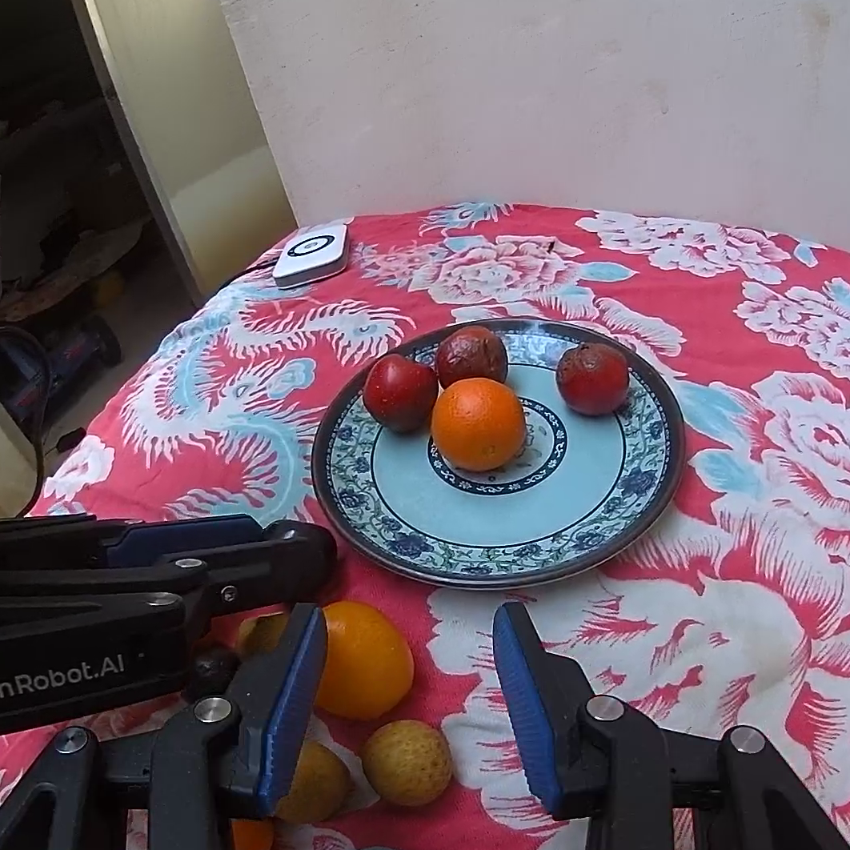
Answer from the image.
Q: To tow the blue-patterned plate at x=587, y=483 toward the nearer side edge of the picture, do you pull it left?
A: no
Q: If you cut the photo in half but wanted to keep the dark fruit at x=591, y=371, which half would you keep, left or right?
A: right
